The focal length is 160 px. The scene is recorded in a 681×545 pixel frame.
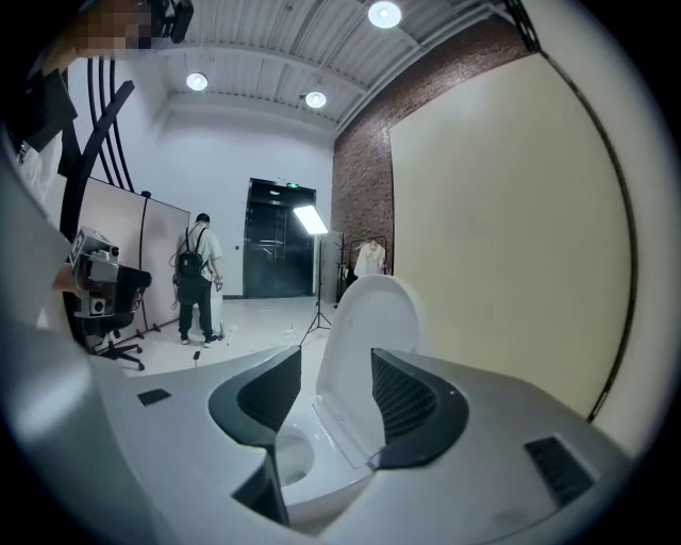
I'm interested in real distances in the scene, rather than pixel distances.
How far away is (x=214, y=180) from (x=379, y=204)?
13.204ft

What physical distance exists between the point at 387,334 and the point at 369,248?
2.464m

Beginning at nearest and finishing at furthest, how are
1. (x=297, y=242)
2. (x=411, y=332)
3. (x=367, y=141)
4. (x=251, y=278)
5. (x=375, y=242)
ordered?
(x=411, y=332)
(x=375, y=242)
(x=367, y=141)
(x=251, y=278)
(x=297, y=242)

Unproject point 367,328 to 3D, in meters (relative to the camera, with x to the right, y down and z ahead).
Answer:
(0.092, 0.168, 0.455)

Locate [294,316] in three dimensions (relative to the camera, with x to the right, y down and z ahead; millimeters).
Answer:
(-768, 825, 2823)

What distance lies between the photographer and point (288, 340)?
1.903 m

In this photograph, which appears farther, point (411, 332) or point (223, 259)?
point (223, 259)

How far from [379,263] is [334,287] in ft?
4.892

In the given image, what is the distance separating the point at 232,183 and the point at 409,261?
4592 mm

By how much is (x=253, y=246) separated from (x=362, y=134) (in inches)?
157.23

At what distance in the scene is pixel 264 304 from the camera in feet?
11.188

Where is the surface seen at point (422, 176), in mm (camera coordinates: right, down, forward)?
(367, -405, 577)

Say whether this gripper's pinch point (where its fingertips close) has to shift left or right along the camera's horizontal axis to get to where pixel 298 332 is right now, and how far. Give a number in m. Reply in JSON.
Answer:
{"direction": "left", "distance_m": 0.524}

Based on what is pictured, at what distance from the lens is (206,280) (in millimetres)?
1507

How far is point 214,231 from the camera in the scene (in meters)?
3.329

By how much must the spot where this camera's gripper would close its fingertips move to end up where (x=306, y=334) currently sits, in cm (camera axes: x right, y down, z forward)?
(-39.3, 80.9, 198.2)

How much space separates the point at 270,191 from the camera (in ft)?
12.948

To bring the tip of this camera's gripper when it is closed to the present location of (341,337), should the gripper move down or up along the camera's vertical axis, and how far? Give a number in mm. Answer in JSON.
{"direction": "down", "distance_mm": 179}

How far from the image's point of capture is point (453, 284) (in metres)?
0.490

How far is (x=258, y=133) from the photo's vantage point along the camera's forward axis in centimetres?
345.0

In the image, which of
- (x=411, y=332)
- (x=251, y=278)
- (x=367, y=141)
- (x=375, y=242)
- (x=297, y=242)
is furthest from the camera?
(x=297, y=242)

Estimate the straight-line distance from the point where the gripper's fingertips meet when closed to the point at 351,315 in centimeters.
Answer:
42.1

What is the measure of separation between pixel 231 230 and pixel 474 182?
445.6 centimetres

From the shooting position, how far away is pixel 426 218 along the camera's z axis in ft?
1.915

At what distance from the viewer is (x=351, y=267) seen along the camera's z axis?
3404 millimetres

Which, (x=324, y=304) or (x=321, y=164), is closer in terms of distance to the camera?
(x=324, y=304)

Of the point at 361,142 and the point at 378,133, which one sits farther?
the point at 361,142
